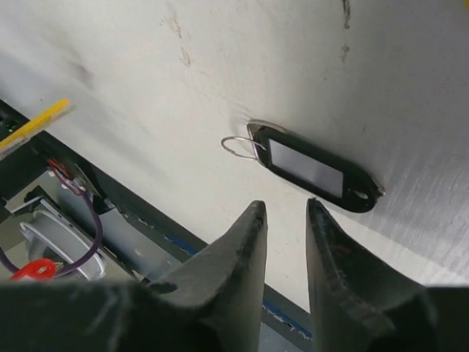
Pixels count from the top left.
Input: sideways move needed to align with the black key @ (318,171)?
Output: About 11 mm to the right.
